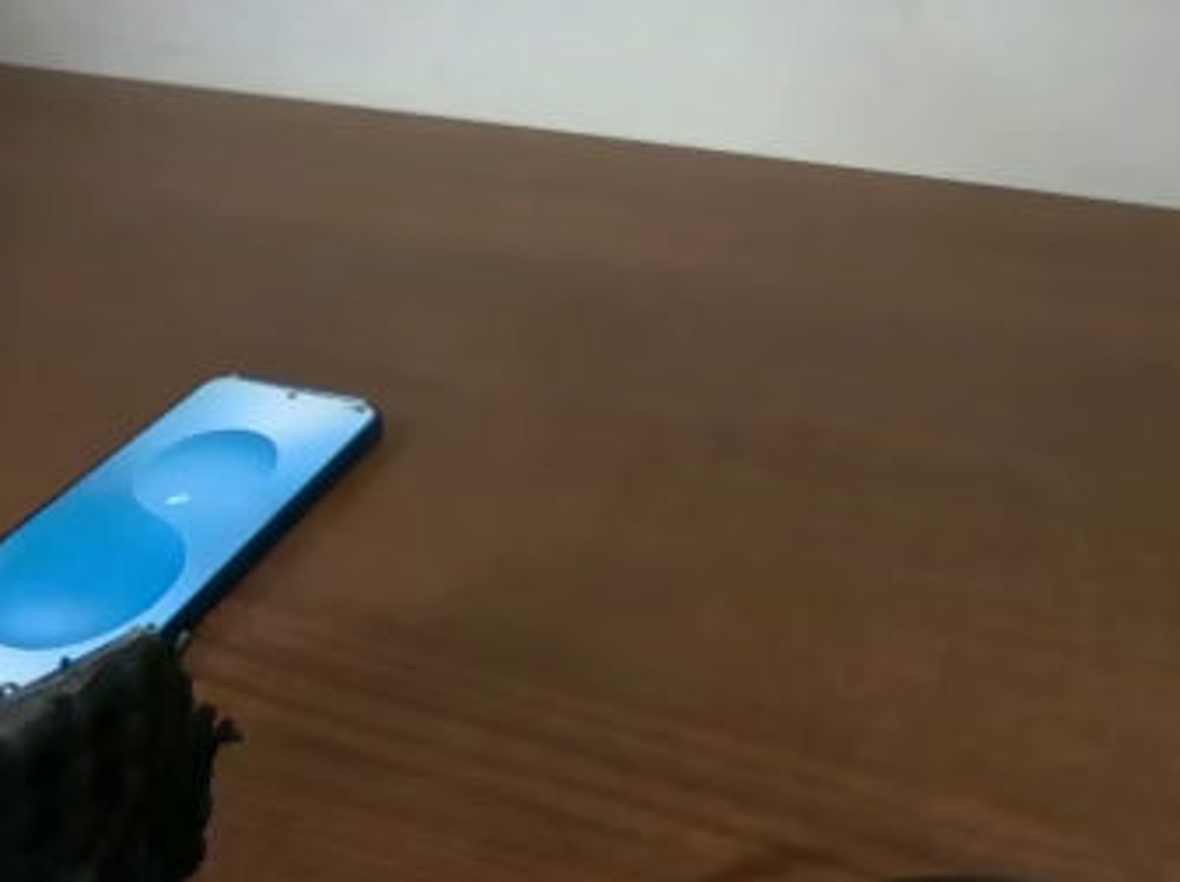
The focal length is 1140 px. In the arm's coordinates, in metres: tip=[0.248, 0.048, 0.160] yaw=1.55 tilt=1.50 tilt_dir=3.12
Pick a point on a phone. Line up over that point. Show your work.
Phone: pixel (159, 530)
Spot straight below the gripper: below the image
Error right in the image ≈ -0.178 m
Error up in the image ≈ 0.201 m
Image right, in the arm's axes = (cos(yaw), sin(yaw)) = (cos(1.55), sin(1.55)) = (0.021, 1.000)
Image up, in the arm's axes = (-sin(yaw), cos(yaw)) = (-1.000, 0.021)
Move = error right × image right + error up × image up = -0.178 × (0.021, 1.000) + 0.201 × (-1.000, 0.021) = (-0.205, -0.174) m
Target = tip + move = (0.248, 0.048) + (-0.205, -0.174) = (0.043, -0.126) m
Length of the move = √((-0.205)² + (-0.174)²) = 0.269 m
Lined up already (within 0.02 m)? 0.269 ≥ 0.02, so no
